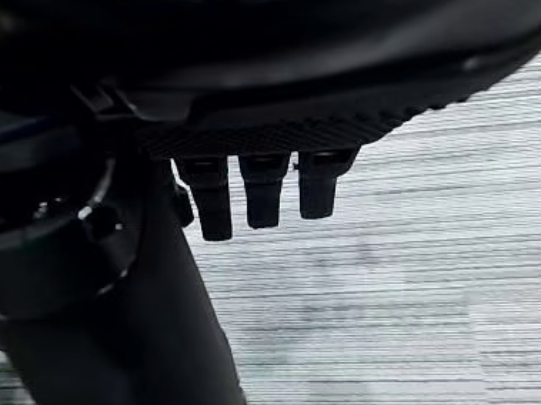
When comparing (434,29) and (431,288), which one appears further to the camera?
(431,288)

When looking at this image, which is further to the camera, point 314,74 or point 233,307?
point 233,307

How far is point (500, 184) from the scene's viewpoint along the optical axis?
662 millimetres

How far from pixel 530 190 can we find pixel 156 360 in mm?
698

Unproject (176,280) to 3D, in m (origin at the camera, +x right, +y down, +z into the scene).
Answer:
(-0.016, 0.013, 0.070)

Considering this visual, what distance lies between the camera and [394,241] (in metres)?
0.627

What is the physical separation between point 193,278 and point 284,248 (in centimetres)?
55.6

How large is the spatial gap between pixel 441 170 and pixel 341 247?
7.40 inches

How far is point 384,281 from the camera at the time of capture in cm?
59.9

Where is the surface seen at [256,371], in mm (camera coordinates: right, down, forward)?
(-18, 221, 542)

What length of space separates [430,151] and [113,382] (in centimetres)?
68.8

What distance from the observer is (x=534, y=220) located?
24.91 inches

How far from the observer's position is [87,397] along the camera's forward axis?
0.064 m

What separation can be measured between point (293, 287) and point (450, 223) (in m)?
0.235

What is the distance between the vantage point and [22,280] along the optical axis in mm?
56

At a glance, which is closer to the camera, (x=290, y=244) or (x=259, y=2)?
(x=259, y=2)

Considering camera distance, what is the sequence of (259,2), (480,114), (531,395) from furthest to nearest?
(480,114) > (531,395) > (259,2)

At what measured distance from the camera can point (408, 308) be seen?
0.581m

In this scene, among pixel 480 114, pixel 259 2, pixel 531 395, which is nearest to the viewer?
pixel 259 2

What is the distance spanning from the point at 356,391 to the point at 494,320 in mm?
198

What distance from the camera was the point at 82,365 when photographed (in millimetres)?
62

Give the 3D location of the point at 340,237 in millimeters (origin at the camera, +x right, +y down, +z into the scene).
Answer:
(99, 52, 634)

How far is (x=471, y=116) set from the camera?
2.357ft
